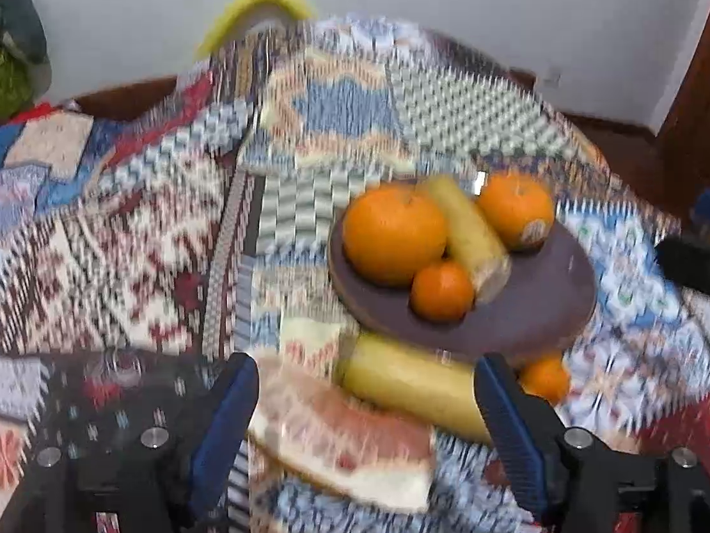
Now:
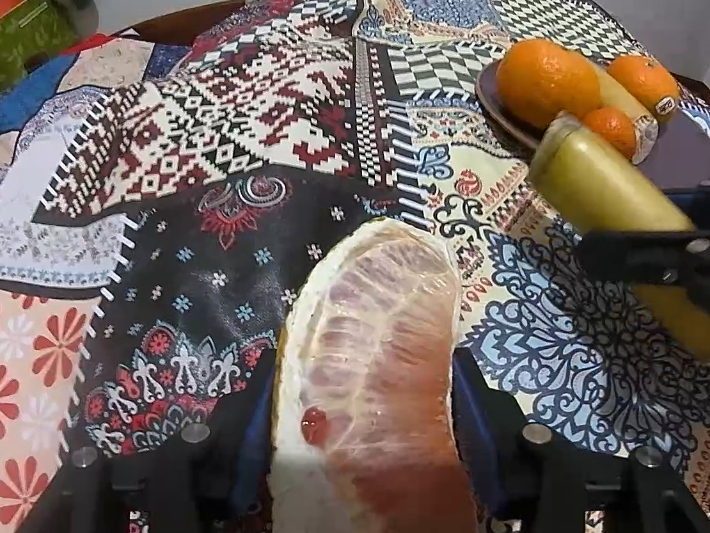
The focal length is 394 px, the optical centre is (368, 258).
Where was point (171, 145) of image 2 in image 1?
[68, 304]
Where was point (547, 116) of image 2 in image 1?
[381, 274]
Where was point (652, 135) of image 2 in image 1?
[502, 276]
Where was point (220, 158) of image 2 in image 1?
[101, 325]
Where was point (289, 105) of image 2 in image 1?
[151, 278]
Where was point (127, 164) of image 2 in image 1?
[39, 314]
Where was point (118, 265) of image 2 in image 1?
[38, 405]
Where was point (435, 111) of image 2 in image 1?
[278, 274]
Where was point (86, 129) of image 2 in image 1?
[11, 263]
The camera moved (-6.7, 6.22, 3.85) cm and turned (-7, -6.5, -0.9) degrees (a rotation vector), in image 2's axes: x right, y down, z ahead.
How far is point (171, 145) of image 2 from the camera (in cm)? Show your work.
Same point in image 1: (68, 304)
Lens distortion: too large to triangulate
Depth by eye ≈ 18.8 cm
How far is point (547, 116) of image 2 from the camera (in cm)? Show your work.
Same point in image 1: (381, 274)
Lens distortion: too large to triangulate
Depth by eye ≈ 19.8 cm
